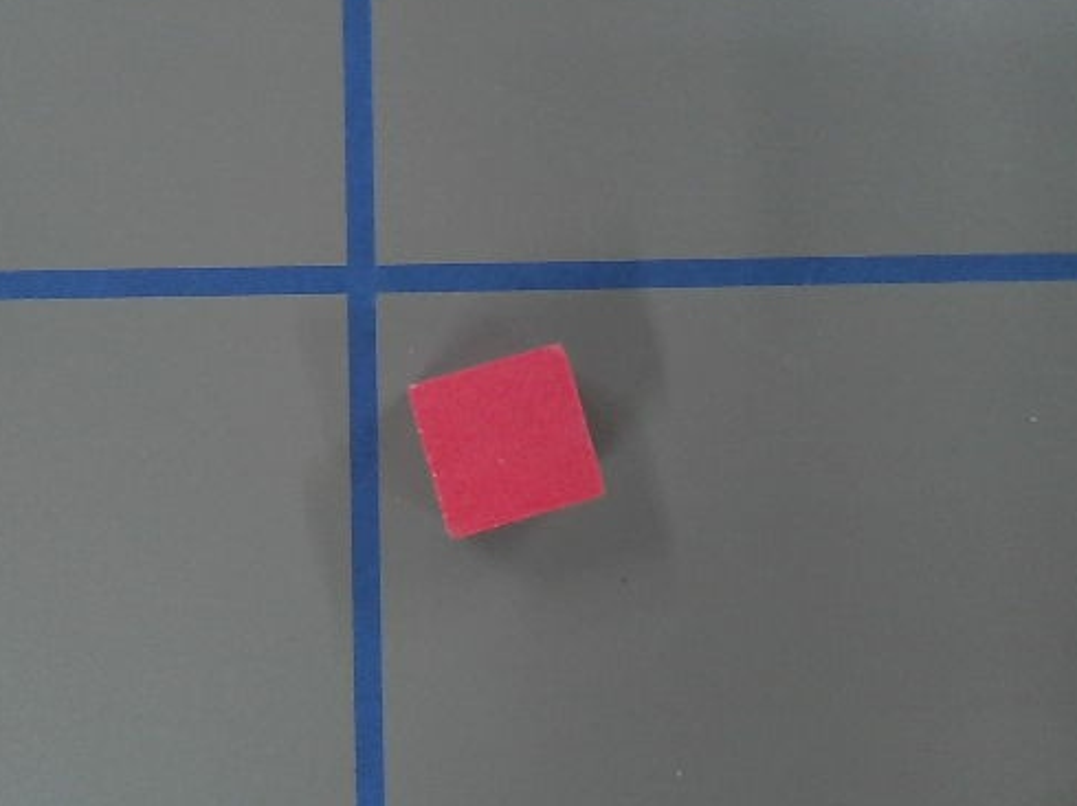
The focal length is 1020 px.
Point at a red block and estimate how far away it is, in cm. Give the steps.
Position in the image: (506, 442)
Opposite edges: (426, 464), (584, 418)
Size in the image = sqrt((584 - 426)**2 + (464 - 418)**2) = 165 px
True size ~ 5.0 cm
Distance = focal length * true size / size in the image = 1020 * 5.0 / 165 = 30.9 cm
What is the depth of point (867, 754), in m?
0.366
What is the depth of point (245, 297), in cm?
35.4
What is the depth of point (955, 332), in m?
0.365
